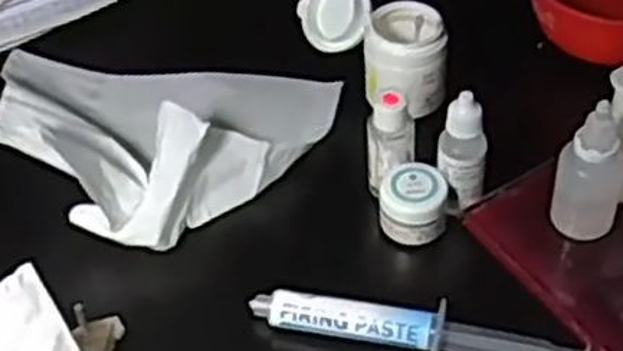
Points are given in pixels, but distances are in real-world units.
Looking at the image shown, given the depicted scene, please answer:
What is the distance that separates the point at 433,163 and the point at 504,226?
0.05 meters

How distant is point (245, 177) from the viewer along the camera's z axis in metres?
0.50

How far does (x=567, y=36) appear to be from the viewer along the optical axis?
21.40 inches

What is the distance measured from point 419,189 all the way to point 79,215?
6.32 inches

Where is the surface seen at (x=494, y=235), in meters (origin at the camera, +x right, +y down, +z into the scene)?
(0.088, 0.029, 0.472)

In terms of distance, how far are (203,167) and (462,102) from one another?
13.2 centimetres

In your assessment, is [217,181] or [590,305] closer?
[590,305]

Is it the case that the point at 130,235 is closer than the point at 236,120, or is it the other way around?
the point at 130,235

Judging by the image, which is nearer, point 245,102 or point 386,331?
point 386,331

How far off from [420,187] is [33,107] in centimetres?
19.0

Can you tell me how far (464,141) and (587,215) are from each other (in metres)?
0.07

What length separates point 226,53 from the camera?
637 mm

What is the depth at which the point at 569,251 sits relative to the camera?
46.8cm

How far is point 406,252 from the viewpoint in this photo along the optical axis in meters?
0.49

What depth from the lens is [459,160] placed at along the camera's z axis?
1.546 feet

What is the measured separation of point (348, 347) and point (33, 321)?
0.447 feet

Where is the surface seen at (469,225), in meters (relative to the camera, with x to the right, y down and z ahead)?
(0.077, 0.024, 0.479)

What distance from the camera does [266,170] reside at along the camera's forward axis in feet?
1.66

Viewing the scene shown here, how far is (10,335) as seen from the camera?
377mm

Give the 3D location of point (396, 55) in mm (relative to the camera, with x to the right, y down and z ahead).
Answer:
(45, -63, 518)

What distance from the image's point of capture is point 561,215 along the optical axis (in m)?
0.47
